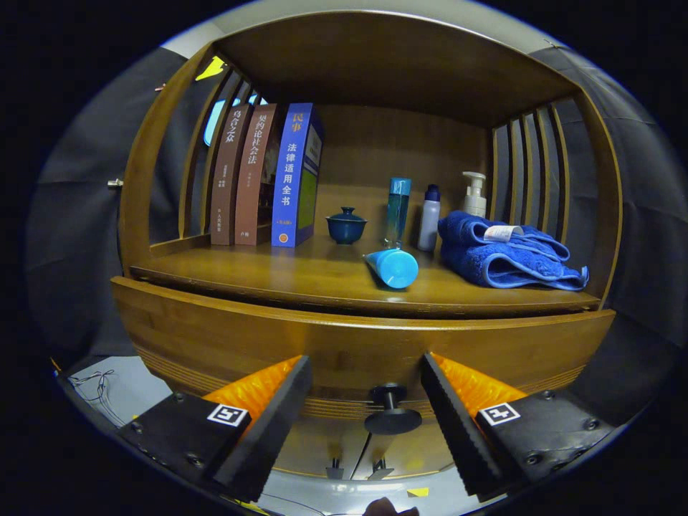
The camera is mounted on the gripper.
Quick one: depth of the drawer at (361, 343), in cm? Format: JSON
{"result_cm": 13}
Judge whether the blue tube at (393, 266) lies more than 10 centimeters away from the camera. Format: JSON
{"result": true}
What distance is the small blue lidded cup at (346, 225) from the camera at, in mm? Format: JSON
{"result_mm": 385}
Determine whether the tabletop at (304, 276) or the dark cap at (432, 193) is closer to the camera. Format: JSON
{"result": "tabletop"}
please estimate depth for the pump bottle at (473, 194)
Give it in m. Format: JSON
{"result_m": 0.38}
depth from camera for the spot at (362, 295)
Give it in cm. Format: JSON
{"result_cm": 17}
